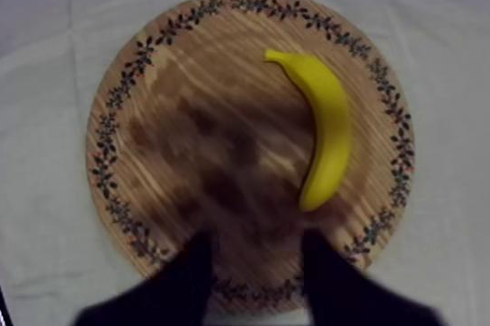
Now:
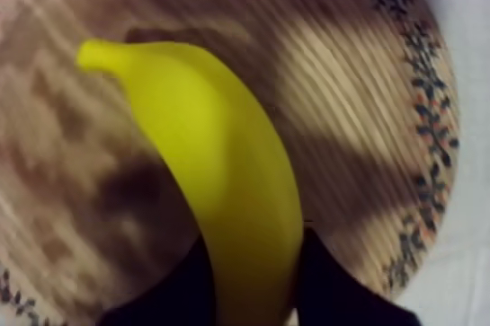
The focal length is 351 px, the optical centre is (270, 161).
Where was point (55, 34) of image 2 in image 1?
[192, 78]
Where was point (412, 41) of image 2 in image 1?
[374, 70]
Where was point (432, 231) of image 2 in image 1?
[410, 167]
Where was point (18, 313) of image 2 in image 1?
[152, 262]
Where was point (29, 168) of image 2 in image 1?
[175, 154]
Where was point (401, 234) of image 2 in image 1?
[392, 170]
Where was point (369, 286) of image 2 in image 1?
[383, 205]
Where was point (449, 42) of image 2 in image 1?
[394, 68]
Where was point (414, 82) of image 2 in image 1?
[379, 89]
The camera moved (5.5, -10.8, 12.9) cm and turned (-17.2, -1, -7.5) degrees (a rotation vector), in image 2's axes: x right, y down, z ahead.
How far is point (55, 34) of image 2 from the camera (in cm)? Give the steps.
Same point in image 1: (192, 78)
Lens distortion: too large to triangulate
Depth ≈ 13.7 cm
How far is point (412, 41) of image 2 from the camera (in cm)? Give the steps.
Same point in image 1: (374, 70)
Lens distortion: too large to triangulate
Depth ≈ 15.0 cm
